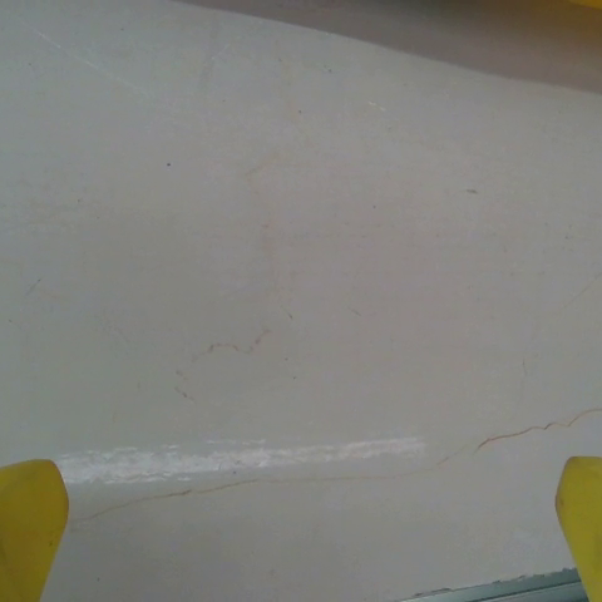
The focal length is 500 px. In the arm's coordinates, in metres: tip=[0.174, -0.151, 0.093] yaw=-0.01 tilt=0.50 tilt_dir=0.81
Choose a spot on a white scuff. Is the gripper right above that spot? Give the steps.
White scuff: at (123, 464)
Going straight down, the gripper lands at: (228, 384)
Error right in the image ≈ -0.035 m
Error up in the image ≈ -0.024 m
Image right, in the arm's axes = (cos(yaw), sin(yaw)) = (cos(-0.01), sin(-0.01)) = (1.000, -0.010)
Image up, in the arm's axes = (-sin(yaw), cos(yaw)) = (0.010, 1.000)
Move = error right × image right + error up × image up = -0.035 × (1.000, -0.010) + (-0.024) × (0.010, 1.000) = (-0.035, -0.024) m
Goal = tip + move = (0.174, -0.151) + (-0.035, -0.024) = (0.139, -0.175) m
Distance to move = √((-0.035)² + (-0.024)²) = 0.042 m
Lined up (within 0.02 m)? 0.042 ≥ 0.02, so no
